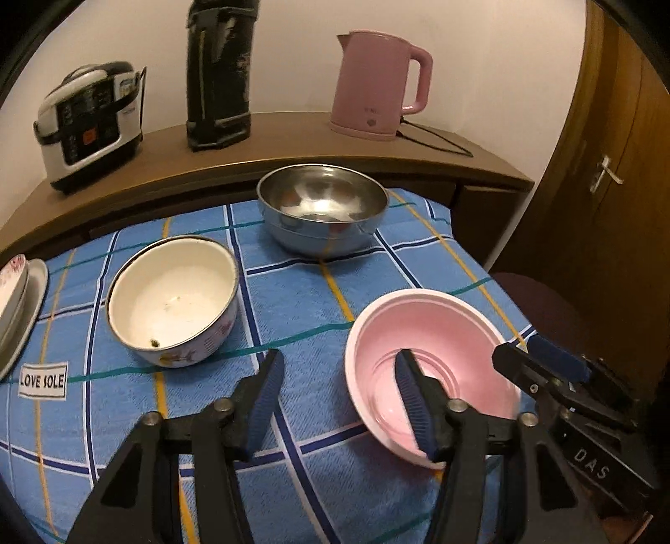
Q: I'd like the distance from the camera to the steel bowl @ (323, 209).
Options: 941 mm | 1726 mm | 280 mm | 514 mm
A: 280 mm
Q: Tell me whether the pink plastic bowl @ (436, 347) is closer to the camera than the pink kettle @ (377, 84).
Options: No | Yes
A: Yes
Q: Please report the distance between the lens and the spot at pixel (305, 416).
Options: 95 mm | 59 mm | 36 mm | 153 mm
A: 153 mm
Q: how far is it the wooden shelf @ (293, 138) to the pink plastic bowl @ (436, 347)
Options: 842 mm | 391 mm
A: 391 mm
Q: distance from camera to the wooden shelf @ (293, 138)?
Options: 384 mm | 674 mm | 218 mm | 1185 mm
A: 384 mm
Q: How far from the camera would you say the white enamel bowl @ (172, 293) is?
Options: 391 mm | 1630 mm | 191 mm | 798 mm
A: 191 mm
